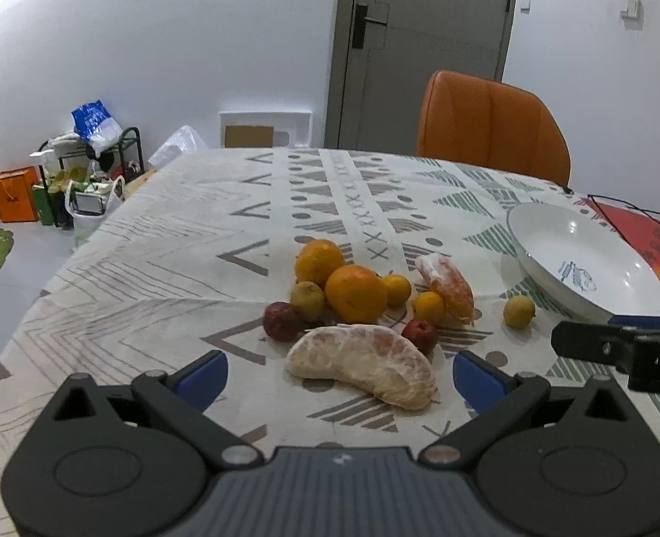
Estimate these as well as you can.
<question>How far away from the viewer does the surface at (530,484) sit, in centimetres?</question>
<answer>4.4 cm</answer>
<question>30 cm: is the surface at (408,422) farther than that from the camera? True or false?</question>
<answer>false</answer>
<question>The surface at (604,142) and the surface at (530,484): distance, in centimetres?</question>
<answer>130.3 cm</answer>
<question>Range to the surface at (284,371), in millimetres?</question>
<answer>201 mm</answer>
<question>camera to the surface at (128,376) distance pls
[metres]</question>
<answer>0.180 m</answer>
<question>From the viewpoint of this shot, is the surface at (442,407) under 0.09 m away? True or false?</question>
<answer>false</answer>
